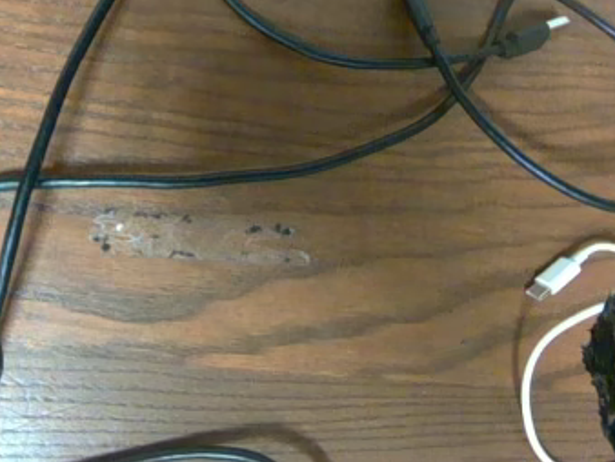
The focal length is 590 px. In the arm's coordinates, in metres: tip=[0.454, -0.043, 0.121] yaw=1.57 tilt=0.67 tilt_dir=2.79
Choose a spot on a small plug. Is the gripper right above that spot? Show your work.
Small plug: at (521, 40)
Spot straight below the gripper: (192, 307)
Error right in the picture ≈ 0.137 m
Error up in the picture ≈ 0.112 m
Picture right, in the arm's axes = (cos(yaw), sin(yaw)) = (cos(1.57), sin(1.57)) = (0.001, 1.000)
Picture up, in the arm's axes = (-sin(yaw), cos(yaw)) = (-1.000, 0.001)
Move = error right × picture right + error up × picture up = 0.137 × (0.001, 1.000) + 0.112 × (-1.000, 0.001) = (-0.112, 0.137) m
Target = tip + move = (0.454, -0.043) + (-0.112, 0.137) = (0.342, 0.094) m
Distance to move = √((-0.112)² + 0.137²) = 0.177 m
Lined up (within 0.02 m)? 0.177 ≥ 0.02, so no
